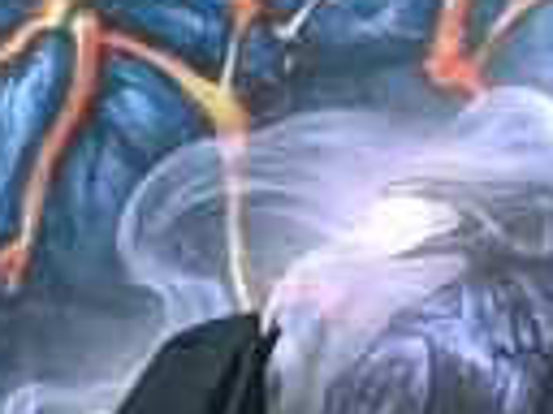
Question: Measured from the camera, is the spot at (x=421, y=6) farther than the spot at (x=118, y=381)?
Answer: Yes

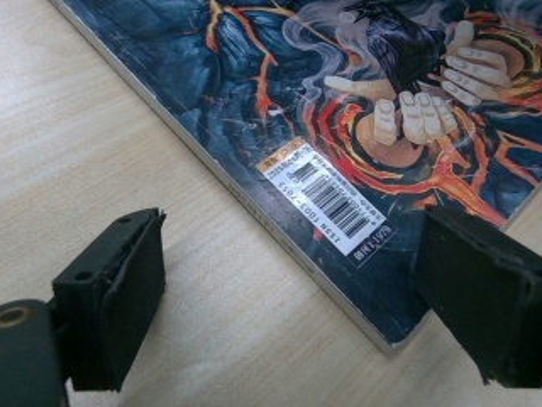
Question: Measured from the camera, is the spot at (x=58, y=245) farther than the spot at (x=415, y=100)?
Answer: No

